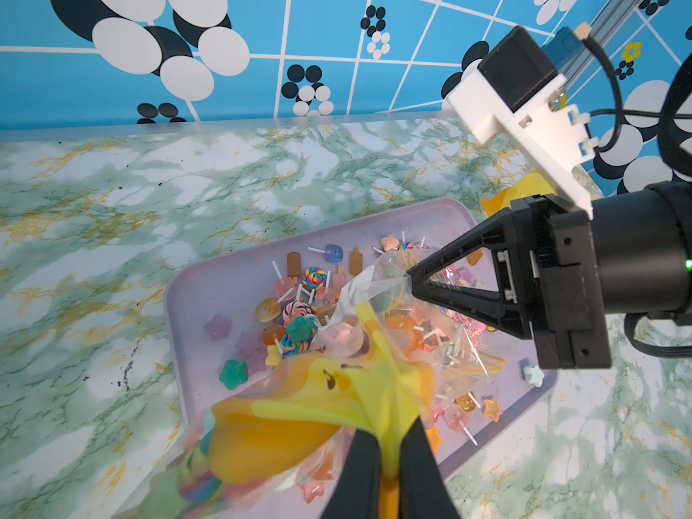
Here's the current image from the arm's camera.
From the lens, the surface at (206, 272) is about 32 cm away.
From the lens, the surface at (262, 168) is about 39 cm away.
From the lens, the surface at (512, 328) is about 15 cm away.
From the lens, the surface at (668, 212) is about 11 cm away.
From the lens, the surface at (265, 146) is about 41 cm away.
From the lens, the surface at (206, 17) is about 33 cm away.
